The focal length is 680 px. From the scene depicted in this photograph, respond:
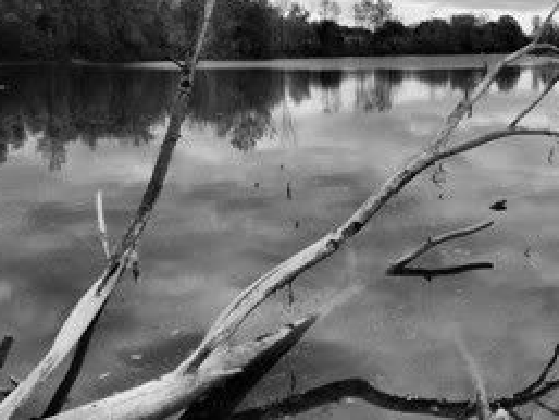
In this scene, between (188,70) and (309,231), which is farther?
(309,231)

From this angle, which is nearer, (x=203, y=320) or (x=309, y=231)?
(x=203, y=320)

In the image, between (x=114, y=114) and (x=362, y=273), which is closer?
(x=362, y=273)

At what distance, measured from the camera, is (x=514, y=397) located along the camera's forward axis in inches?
238

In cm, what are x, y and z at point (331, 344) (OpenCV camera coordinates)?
(60, 141, 750)

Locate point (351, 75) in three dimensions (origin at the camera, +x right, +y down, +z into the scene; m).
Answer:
(7.32, -13.59, 67.24)

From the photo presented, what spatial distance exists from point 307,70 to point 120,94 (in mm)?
38336

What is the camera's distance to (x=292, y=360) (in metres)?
7.22

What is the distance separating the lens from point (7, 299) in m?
9.55

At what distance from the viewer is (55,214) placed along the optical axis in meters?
13.6

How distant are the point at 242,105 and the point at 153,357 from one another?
2748 centimetres

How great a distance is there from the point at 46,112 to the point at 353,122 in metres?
14.1

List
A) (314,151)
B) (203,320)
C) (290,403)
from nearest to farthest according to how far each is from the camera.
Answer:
1. (290,403)
2. (203,320)
3. (314,151)

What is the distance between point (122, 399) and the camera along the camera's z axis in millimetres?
5695

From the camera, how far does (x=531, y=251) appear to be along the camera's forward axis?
9.95m

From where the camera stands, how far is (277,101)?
3678 cm

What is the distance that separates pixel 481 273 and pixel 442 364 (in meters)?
2.81

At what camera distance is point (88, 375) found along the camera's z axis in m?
7.24

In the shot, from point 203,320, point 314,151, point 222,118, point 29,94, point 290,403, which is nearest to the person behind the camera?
point 290,403

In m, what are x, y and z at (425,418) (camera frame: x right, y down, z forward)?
(1.27, 1.76, 5.93)

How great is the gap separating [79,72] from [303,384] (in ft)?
249

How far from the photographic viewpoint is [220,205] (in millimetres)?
13766

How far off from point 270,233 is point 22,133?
16.0 metres
